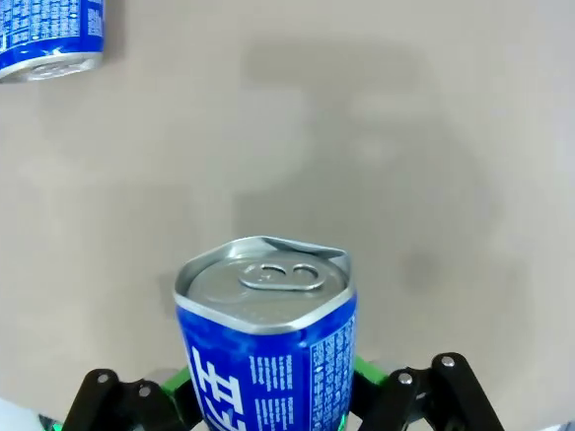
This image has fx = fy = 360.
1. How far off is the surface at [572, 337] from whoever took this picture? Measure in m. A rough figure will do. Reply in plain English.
Its depth is about 0.19 m.
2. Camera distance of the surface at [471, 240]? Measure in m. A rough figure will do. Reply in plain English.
The surface at [471, 240] sits about 0.17 m away.
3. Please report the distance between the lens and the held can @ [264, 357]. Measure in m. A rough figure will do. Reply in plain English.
Close to 0.08 m.
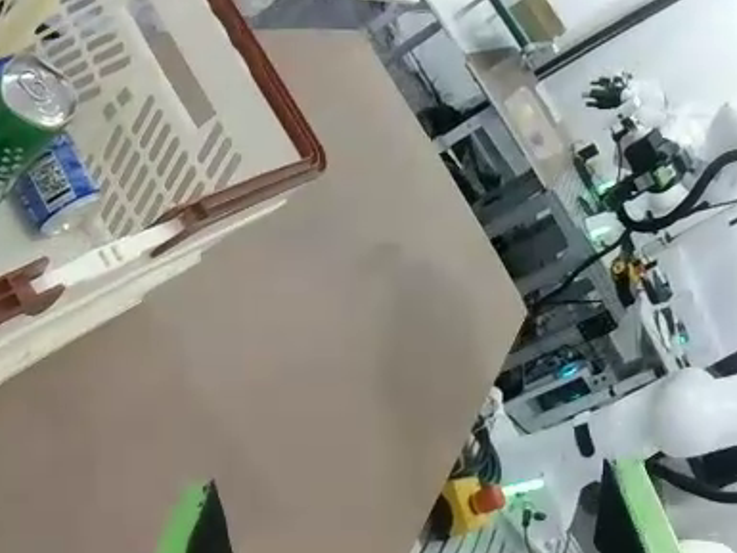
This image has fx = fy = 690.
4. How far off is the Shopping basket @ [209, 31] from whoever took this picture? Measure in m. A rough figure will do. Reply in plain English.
Its depth is about 0.41 m.
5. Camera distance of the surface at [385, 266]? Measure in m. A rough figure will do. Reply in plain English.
The surface at [385, 266] sits about 0.88 m away.
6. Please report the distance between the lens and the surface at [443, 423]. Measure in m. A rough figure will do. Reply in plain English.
Close to 0.82 m.
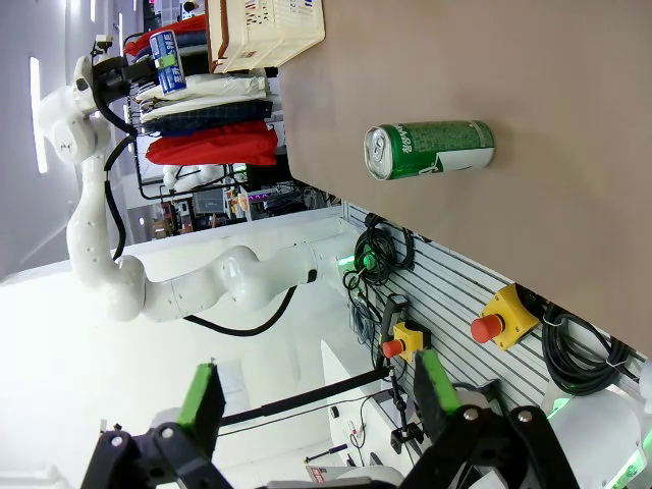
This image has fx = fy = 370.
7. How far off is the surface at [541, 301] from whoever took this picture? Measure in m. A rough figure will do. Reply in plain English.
Its depth is about 0.47 m.
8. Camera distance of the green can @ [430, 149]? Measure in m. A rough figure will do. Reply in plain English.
The green can @ [430, 149] sits about 0.32 m away.
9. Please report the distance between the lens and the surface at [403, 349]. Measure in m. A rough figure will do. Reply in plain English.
Close to 0.80 m.
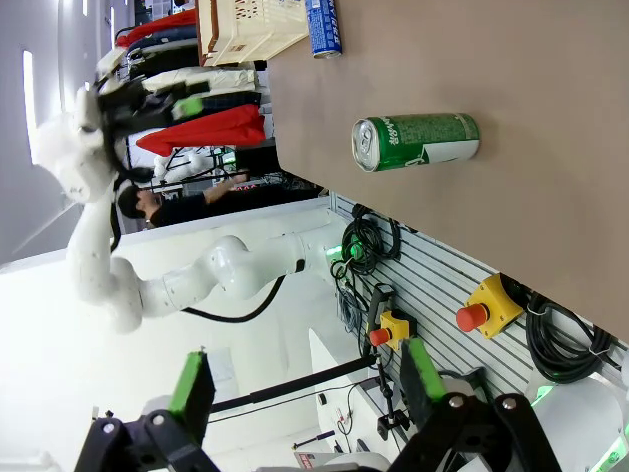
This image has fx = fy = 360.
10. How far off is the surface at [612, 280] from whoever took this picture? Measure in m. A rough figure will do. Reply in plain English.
Its depth is about 0.23 m.
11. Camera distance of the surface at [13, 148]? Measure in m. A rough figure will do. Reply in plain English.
The surface at [13, 148] sits about 2.17 m away.
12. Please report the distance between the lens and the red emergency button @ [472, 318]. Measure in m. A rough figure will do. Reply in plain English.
Close to 0.48 m.
